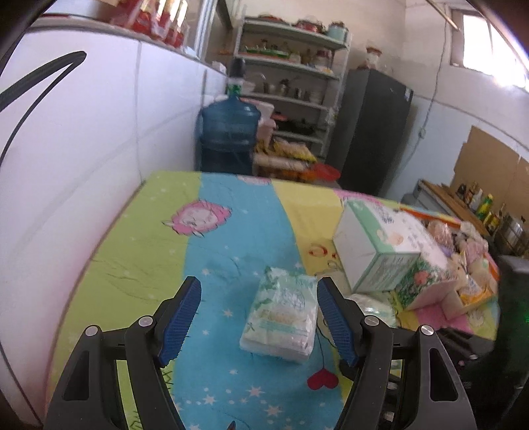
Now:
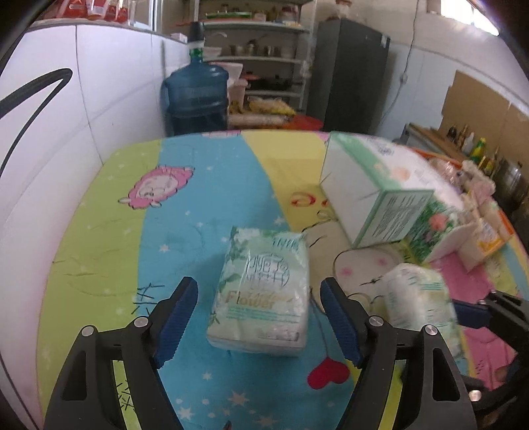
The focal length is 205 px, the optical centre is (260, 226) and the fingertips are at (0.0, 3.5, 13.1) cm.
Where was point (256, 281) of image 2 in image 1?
[282, 305]
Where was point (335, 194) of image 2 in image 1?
[343, 249]
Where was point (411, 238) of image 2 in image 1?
[399, 289]
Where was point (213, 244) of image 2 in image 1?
[247, 276]
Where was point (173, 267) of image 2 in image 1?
[213, 288]
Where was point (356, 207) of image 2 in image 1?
[357, 262]
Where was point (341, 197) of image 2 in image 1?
[347, 252]
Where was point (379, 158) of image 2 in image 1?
[381, 225]
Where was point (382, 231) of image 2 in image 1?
[375, 282]
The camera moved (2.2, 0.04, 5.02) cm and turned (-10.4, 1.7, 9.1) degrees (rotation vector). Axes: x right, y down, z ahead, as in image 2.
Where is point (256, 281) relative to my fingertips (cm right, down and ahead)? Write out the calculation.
Same point in image 1: (282, 305)
Lens distortion: too large to triangulate
Depth by eye ≈ 10.8 cm
Right of the camera = (x − centre x) × depth / focal length = (256 − 260) × 10.8 / 205 = -0.2 cm
Down from the camera = (y − centre y) × depth / focal length = (281 − 226) × 10.8 / 205 = 2.9 cm
Offset = (right, down, depth) − fingertips = (-0.2, 2.9, 10.8) − (0.0, 3.5, 13.1) = (-0.2, -0.6, -2.3) cm
Between the fingers? maybe
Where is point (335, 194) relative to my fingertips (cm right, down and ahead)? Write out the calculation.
Same point in image 1: (343, 249)
Lens distortion: small
Corrected for the turn = (343, 249) rotated by (10.4, -1.7, -9.1) degrees = (336, 199)
Disparity in y = 199 − 194 = 5 px, too small to triangulate
Depth by eye ≈ 18.2 cm
Right of the camera ≈ 7.0 cm
Down from the camera ≈ -3.0 cm
Offset = (right, down, depth) − fingertips = (7.0, -3.0, 18.2) − (0.0, 3.5, 13.1) = (7.0, -6.5, 5.1) cm
Between the fingers? no
